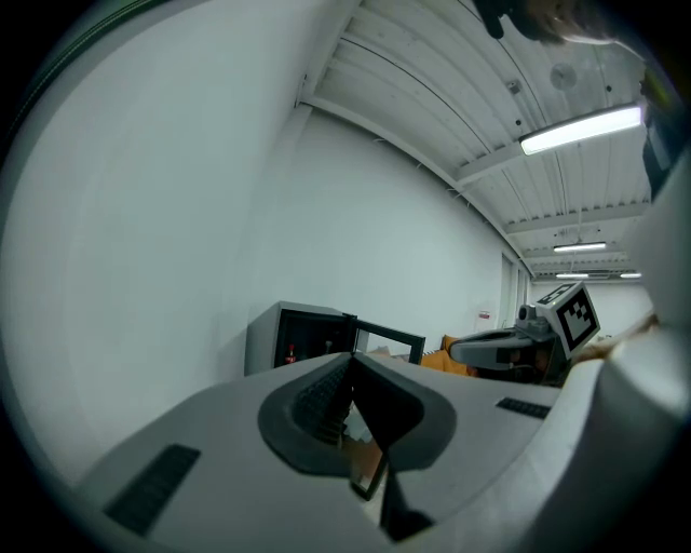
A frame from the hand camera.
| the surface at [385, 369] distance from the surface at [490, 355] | 0.160m |
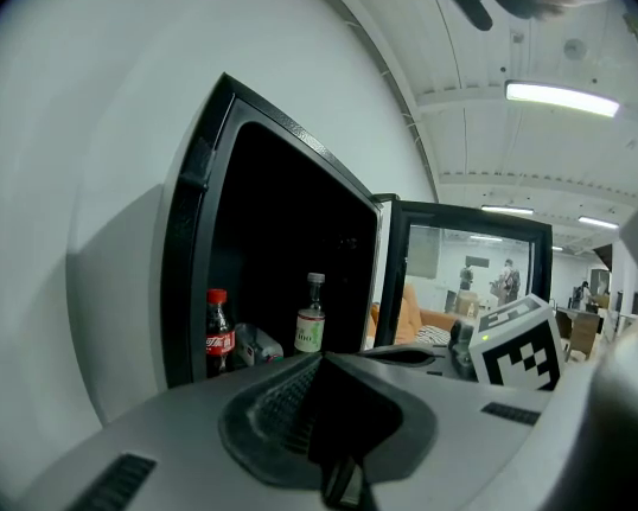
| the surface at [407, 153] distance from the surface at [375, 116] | 0.903m |
